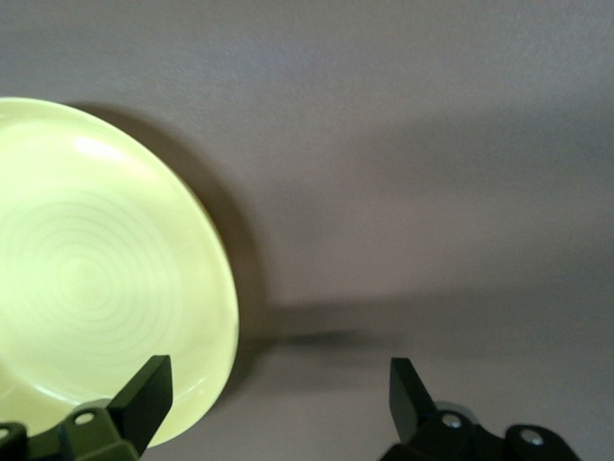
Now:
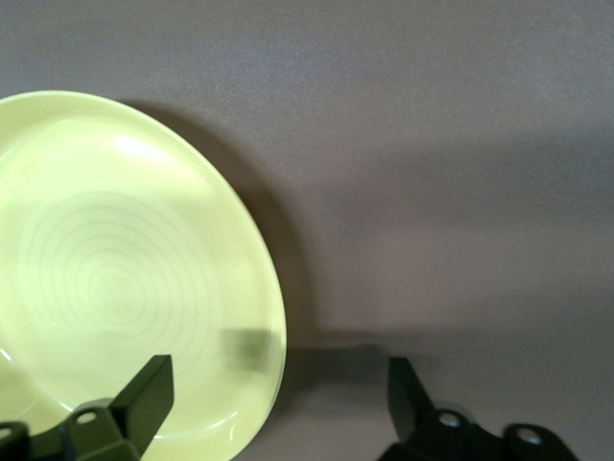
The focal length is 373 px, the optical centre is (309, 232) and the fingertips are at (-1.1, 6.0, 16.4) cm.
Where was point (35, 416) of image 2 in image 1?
[15, 401]
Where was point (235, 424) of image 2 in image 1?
[203, 389]
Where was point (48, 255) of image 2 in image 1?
[14, 250]
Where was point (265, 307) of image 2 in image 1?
[219, 289]
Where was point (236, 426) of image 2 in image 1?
[203, 391]
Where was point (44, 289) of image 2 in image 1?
[13, 282]
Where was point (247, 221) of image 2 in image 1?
[198, 210]
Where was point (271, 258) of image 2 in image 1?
[225, 248]
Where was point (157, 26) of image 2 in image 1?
[97, 32]
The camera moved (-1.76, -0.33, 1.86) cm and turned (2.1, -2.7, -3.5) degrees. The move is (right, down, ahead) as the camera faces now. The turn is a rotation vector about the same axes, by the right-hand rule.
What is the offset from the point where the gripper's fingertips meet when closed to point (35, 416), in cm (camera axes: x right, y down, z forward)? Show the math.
Match in image 1: (15, 401)
Lens distortion: small
Without the rotation = (15, 401) rotated by (-2.1, 2.7, 3.5) degrees = (28, 394)
Disparity in y = 394 − 416 = -22 px
Pixels from centre = 394 − 232 = 162 px
Depth = (focal length × move down − pixels from centre × move ahead) ÷ disparity = (373 × (-0.33) − 162 × 1.86) ÷ (-22) = (-123.09 − 301.32) ÷ (-22) = -424.41 ÷ (-22) = 19.3 cm
Right of the camera ≈ -14.3 cm
Down from the camera ≈ 9.7 cm
From the fingertips = (right, down, depth) − fingertips = (-14.3, 9.7, 19.3) − (-1.1, 6.0, 16.4) = (-13.2, 3.7, 2.9) cm
Between the fingers? no
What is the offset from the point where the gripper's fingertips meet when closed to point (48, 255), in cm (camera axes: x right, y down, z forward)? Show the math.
Match in image 1: (14, 250)
Lens distortion: small
Without the rotation = (14, 250) rotated by (-2.1, 2.7, 3.5) degrees = (40, 246)
Disparity in y = 246 − 255 = -9 px, too small to triangulate
Depth ≈ 18.0 cm
Right of the camera ≈ -12.8 cm
Down from the camera ≈ 1.2 cm
From the fingertips = (right, down, depth) − fingertips = (-12.8, 1.2, 18.0) − (-1.1, 6.0, 16.4) = (-11.7, -4.8, 1.6) cm
Between the fingers? no
